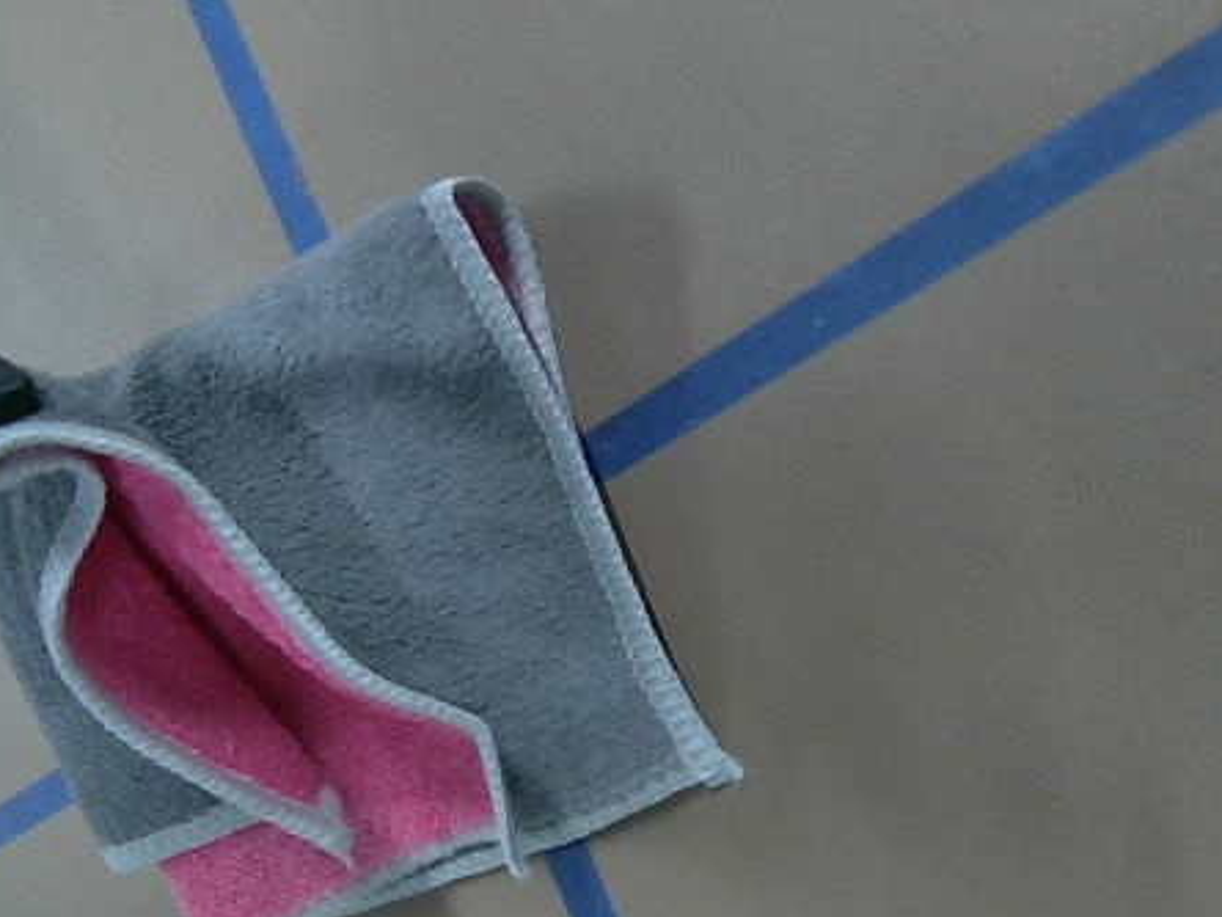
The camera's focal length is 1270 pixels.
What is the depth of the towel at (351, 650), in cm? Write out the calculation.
Actual size ≈ 12.1 cm
Endpoints: (214, 313), (445, 882)
Size in the image = √((445 - 214)² + (882 - 313)²) = 614 px
Depth = focal length · actual size / size in the image = 1270 · 12.1 / 614 = 25.0 cm
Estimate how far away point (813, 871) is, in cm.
21.5
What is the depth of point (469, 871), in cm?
25.2
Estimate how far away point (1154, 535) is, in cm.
18.5
